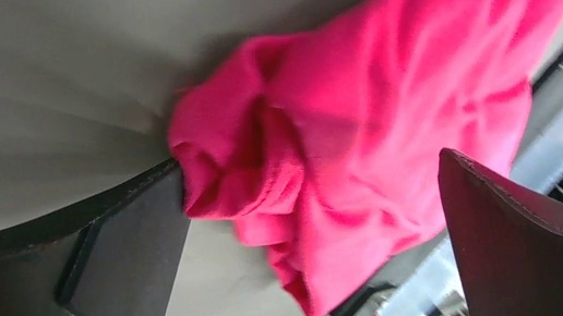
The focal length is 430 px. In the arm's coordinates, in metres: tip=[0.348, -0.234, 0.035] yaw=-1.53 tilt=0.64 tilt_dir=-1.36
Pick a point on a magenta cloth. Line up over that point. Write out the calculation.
Magenta cloth: at (309, 143)
Spot straight below the gripper: (313, 161)
Offset right in the picture ~ -0.006 m
Offset up in the picture ~ 0.019 m
Picture right, in the arm's axes = (cos(yaw), sin(yaw)) = (cos(-1.53), sin(-1.53)) = (0.041, -0.999)
Picture up, in the arm's axes = (-sin(yaw), cos(yaw)) = (0.999, 0.041)
Move = offset right * picture right + offset up * picture up = -0.006 * (0.041, -0.999) + 0.019 * (0.999, 0.041) = (0.019, 0.007) m
New position = tip + move = (0.348, -0.234) + (0.019, 0.007) = (0.367, -0.227) m
Distance to move = sqrt(0.019**2 + 0.007**2) = 0.02025 m
Lined up before the move (within 0.02 m)? 0.02025 >= 0.02, so no
